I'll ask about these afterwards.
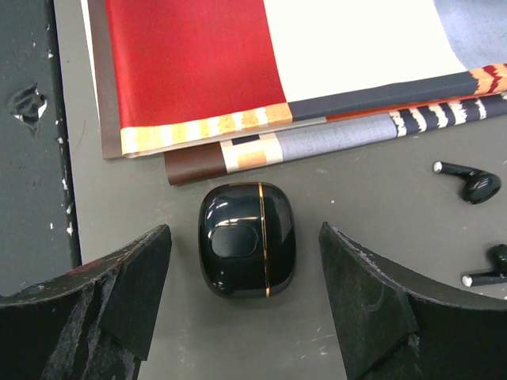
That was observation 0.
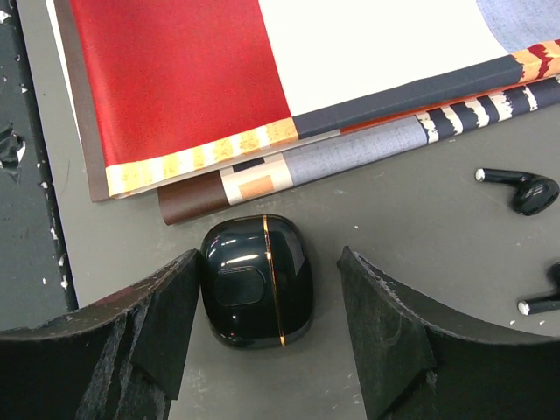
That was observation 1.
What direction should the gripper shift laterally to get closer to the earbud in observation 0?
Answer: right
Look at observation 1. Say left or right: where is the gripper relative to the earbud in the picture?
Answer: left
